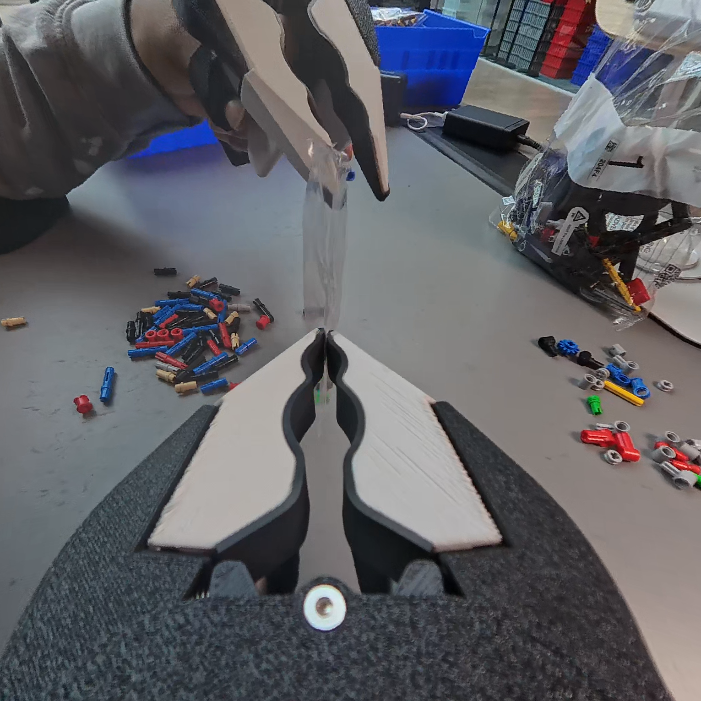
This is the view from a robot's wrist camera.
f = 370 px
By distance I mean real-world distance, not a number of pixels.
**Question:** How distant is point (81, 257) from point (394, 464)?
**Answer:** about 33.2 cm

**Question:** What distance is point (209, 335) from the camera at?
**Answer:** about 24.7 cm

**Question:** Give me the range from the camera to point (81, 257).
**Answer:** about 29.4 cm

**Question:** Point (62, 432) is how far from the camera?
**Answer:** about 18.7 cm

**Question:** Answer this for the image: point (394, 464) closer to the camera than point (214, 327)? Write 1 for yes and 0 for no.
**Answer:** 1

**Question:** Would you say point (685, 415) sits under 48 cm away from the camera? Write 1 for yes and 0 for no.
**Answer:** 1

